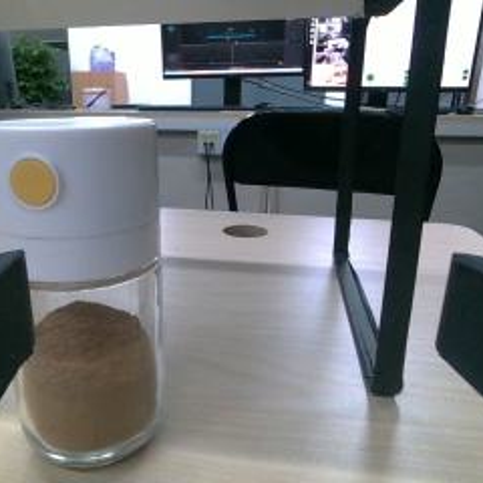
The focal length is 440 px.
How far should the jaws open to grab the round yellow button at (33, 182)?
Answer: 1.4 cm
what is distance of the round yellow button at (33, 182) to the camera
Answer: 12.8 cm
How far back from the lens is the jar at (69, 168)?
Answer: 12.8 cm
